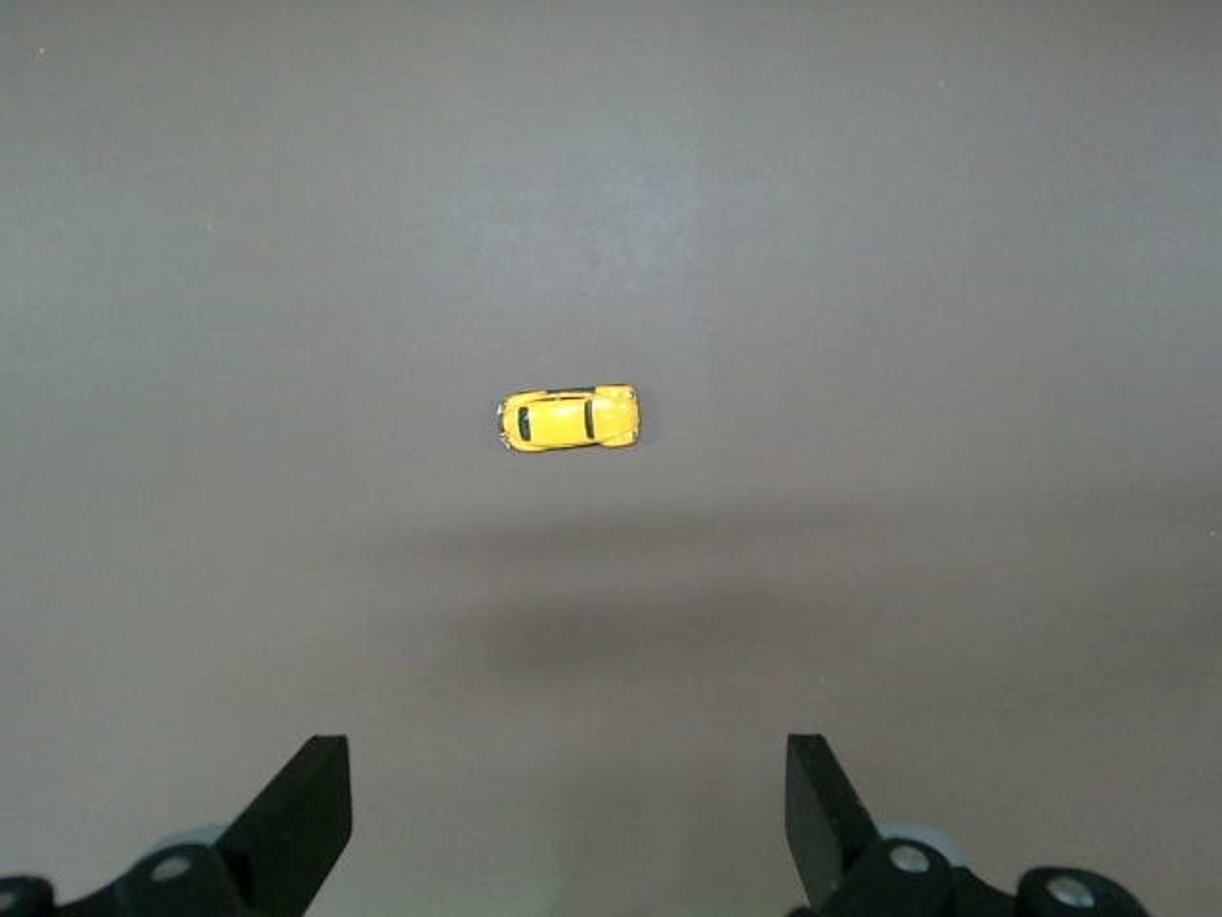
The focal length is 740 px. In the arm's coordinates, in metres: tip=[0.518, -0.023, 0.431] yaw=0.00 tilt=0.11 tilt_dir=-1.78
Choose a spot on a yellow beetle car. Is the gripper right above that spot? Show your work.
Yellow beetle car: pixel (600, 415)
Spot straight below the gripper: (616, 441)
Gap right in the image ≈ -0.011 m
Gap up in the image ≈ 0.021 m
Image right, in the arm's axes = (cos(yaw), sin(yaw)) = (cos(0.00), sin(0.00)) = (1.000, 0.000)
Image up, in the arm's axes = (-sin(yaw), cos(yaw)) = (0.000, 1.000)
Move = gap right × image right + gap up × image up = -0.011 × (1.000, 0.000) + 0.021 × (0.000, 1.000) = (-0.011, 0.021) m
Target = tip + move = (0.518, -0.023) + (-0.011, 0.021) = (0.507, -0.002) m
Length of the move = √((-0.011)² + 0.021²) = 0.024 m
Lined up (within 0.02 m)? 0.024 ≥ 0.02, so no
